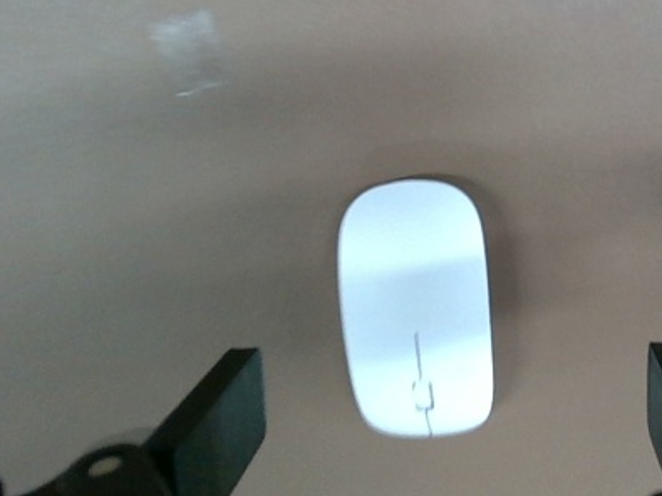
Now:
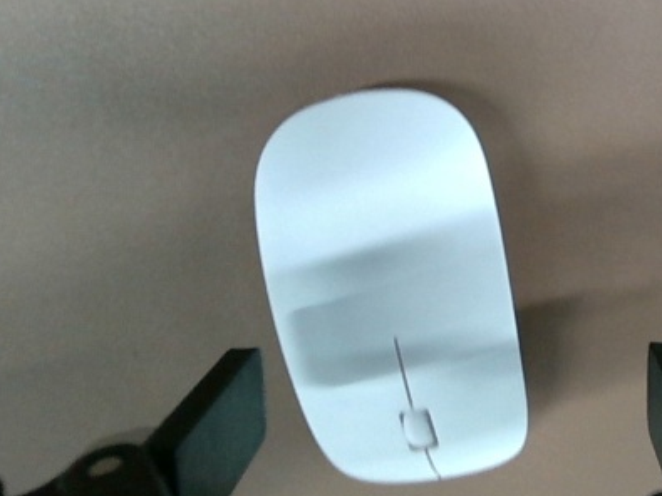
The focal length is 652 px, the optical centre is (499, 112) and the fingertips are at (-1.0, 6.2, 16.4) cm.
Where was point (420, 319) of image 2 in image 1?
[433, 322]
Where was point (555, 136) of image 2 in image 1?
[527, 215]
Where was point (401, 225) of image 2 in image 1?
[426, 261]
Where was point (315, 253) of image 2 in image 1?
[373, 274]
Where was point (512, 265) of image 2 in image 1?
[491, 293]
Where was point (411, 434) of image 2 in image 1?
[418, 399]
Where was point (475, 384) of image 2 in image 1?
[463, 368]
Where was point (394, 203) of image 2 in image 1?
[424, 249]
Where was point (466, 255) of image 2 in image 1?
[465, 284]
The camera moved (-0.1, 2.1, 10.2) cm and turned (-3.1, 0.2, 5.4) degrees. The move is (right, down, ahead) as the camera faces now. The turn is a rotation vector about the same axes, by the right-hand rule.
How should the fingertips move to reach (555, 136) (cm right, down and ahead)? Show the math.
Match in image 1: (527, 215)
Lens distortion: small
Corrected for the turn = (527, 215) rotated by (3.1, -0.2, -5.4) degrees = (532, 176)
Disparity in y = 176 − 136 = 40 px
Pixels from centre = 176 − 112 = 64 px
Depth = (focal length × move down − pixels from centre × move ahead) ÷ disparity = (652 × 2.1 − 64 × 10.2) ÷ 40 = (1369.2 − 652.8) ÷ 40 = 716.4 ÷ 40 = 17.9 cm
Right of the camera = (x − centre x) × depth ÷ focal length = (555 − 499) × 17.9 ÷ 652 = 1.5 cm
Down from the camera = (y − centre y) × depth ÷ focal length = (136 − 112) × 17.9 ÷ 652 = 0.7 cm
Offset = (right, down, depth) − fingertips = (1.5, 0.7, 17.9) − (-1.0, 6.2, 16.4) = (2.5, -5.5, 1.5) cm
Would the fingertips close on that exact spot? no
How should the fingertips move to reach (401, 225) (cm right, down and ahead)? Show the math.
Match in image 1: (426, 261)
Lens distortion: small
Corrected for the turn = (426, 261) rotated by (3.1, -0.2, -5.4) degrees = (437, 231)
Disparity in x = 437 − 401 = 36 px
Pixels from centre = 437 − 499 = -62 px
Depth = (focal length × move right − pixels from centre × move ahead) ÷ disparity = (652 × (-0.1) − (-62) × 10.2) ÷ 36 = (-65.2 − (-632.4)) ÷ 36 = 567.2 ÷ 36 = 15.8 cm
Right of the camera = (x − centre x) × depth ÷ focal length = (401 − 499) × 15.8 ÷ 652 = -2.4 cm
Down from the camera = (y − centre y) × depth ÷ focal length = (225 − 112) × 15.8 ÷ 652 = 2.7 cm
Offset = (right, down, depth) − fingertips = (-2.4, 2.7, 15.8) − (-1.0, 6.2, 16.4) = (-1.4, -3.5, -0.6) cm
Would the fingertips close on that exact spot? no
